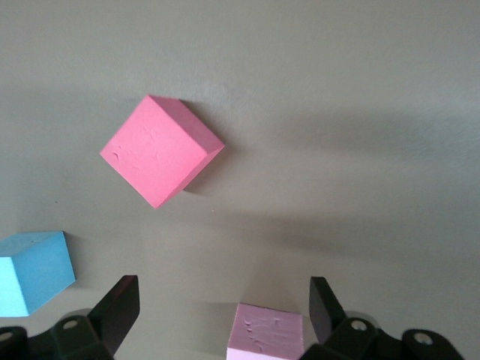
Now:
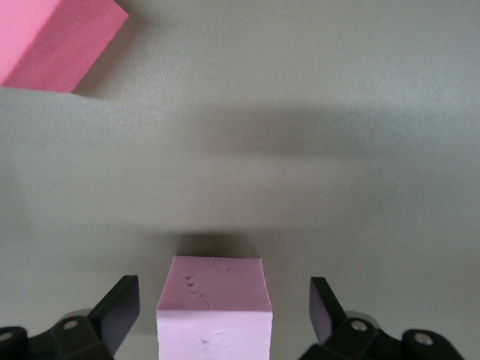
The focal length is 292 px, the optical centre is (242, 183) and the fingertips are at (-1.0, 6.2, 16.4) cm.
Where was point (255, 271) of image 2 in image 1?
[296, 325]
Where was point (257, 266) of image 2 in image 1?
[298, 321]
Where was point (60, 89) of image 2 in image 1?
[178, 192]
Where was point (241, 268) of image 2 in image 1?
[285, 322]
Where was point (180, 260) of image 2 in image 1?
[242, 308]
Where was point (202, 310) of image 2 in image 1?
[256, 353]
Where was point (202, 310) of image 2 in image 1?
[257, 353]
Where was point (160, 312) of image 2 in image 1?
[229, 350]
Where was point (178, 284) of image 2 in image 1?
[241, 329]
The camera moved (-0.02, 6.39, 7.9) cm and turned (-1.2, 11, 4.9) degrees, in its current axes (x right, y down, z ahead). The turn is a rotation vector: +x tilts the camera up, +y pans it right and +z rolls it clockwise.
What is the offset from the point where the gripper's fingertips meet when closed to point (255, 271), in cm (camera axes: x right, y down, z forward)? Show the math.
Match in image 1: (296, 325)
Lens distortion: small
Without the rotation = (296, 325) rotated by (1.2, -11, -4.9) degrees = (250, 312)
Disparity in y = 312 − 271 = 41 px
Pixels from centre = 312 − 183 = 129 px
Depth = (focal length × move down − pixels from centre × move ahead) ÷ disparity = (292 × 6.39 − 129 × 7.9) ÷ 41 = (1865.88 − 1019.1) ÷ 41 = 846.78 ÷ 41 = 20.7 cm
Right of the camera = (x − centre x) × depth ÷ focal length = (255 − 242) × 20.7 ÷ 292 = 0.9 cm
Down from the camera = (y − centre y) × depth ÷ focal length = (271 − 183) × 20.7 ÷ 292 = 6.2 cm
From the fingertips = (right, down, depth) − fingertips = (0.9, 6.2, 20.7) − (-1.0, 6.2, 16.4) = (1.9, 0.0, 4.3) cm
Between the fingers? no
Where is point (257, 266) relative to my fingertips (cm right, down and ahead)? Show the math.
Match in image 1: (298, 321)
Lens distortion: small
Without the rotation = (298, 321) rotated by (1.2, -11, -4.9) degrees = (252, 308)
Disparity in y = 308 − 266 = 42 px
Pixels from centre = 308 − 183 = 125 px
Depth = (focal length × move down − pixels from centre × move ahead) ÷ disparity = (292 × 6.39 − 125 × 7.9) ÷ 42 = (1865.88 − 987.5) ÷ 42 = 878.38 ÷ 42 = 20.9 cm
Right of the camera = (x − centre x) × depth ÷ focal length = (257 − 242) × 20.9 ÷ 292 = 1.1 cm
Down from the camera = (y − centre y) × depth ÷ focal length = (266 − 183) × 20.9 ÷ 292 = 5.9 cm
From the fingertips = (right, down, depth) − fingertips = (1.1, 5.9, 20.9) − (-1.0, 6.2, 16.4) = (2.1, -0.3, 4.5) cm
Between the fingers? no
